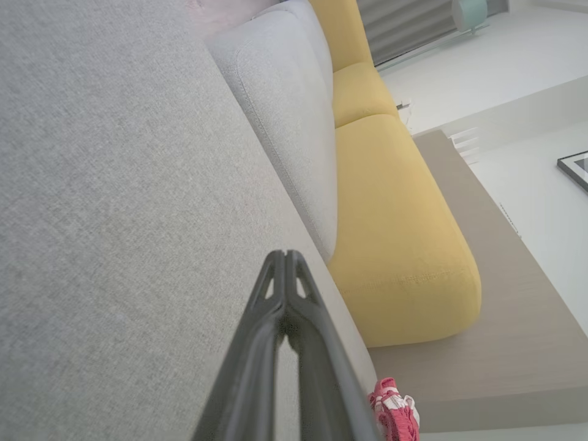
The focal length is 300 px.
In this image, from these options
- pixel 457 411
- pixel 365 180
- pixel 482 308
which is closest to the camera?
pixel 457 411

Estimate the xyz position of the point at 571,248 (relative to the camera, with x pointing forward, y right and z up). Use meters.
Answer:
(1.210, 1.130, -0.115)

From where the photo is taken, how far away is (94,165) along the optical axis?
0.16 m

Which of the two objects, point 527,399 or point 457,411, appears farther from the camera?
point 457,411

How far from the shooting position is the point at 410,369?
859mm

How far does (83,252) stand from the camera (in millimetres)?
140

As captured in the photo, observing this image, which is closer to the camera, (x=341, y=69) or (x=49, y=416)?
(x=49, y=416)

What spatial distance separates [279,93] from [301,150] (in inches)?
4.98

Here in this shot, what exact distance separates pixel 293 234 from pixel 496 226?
1.04m

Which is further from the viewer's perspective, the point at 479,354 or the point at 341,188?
the point at 341,188

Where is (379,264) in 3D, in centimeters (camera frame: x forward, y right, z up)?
(79.4, 22.5, -11.7)

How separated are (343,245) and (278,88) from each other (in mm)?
469

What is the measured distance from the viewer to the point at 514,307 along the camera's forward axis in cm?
86.9

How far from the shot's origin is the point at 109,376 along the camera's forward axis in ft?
0.45

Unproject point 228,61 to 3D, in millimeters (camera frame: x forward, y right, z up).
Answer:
(543, -117, 286)

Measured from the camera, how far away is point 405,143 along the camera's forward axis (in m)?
1.29

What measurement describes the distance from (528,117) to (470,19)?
1459mm

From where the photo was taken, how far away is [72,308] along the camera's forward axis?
0.423 feet

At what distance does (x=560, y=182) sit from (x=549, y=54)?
1.07 meters

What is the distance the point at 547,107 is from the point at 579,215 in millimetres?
780

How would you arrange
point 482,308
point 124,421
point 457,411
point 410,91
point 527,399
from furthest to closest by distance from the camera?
point 410,91 > point 482,308 > point 457,411 > point 527,399 > point 124,421

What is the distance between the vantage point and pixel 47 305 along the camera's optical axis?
120 mm

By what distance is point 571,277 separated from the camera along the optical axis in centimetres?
112.4
